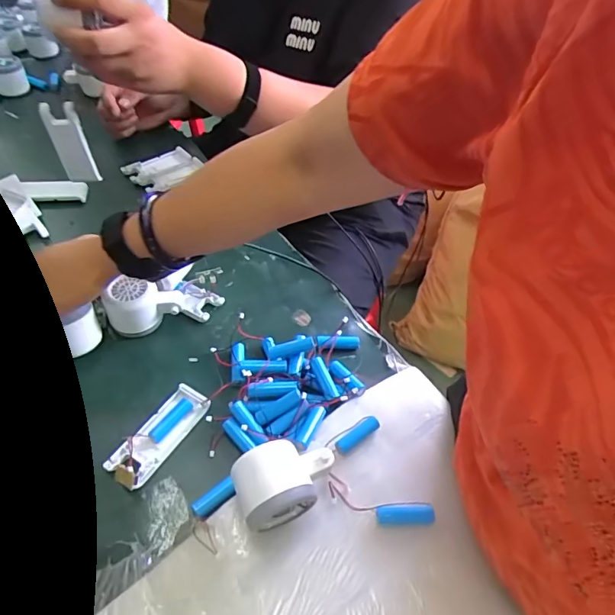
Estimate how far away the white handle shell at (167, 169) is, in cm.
71.0
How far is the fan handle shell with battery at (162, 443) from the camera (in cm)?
43.8
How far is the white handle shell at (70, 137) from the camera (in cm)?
57.5
